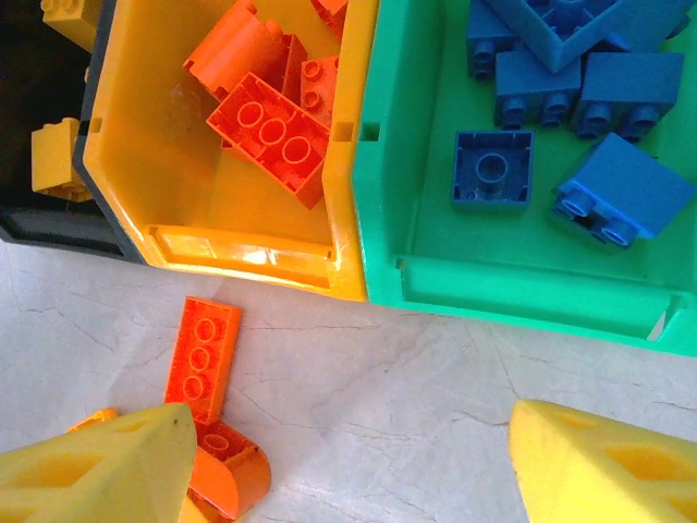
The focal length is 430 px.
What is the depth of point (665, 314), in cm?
14.0
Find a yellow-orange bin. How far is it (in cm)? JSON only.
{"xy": [197, 209], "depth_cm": 23.8}
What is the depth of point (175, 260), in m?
0.213
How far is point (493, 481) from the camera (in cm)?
19.0
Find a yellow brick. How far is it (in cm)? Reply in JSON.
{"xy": [54, 177], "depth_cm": 25.4}
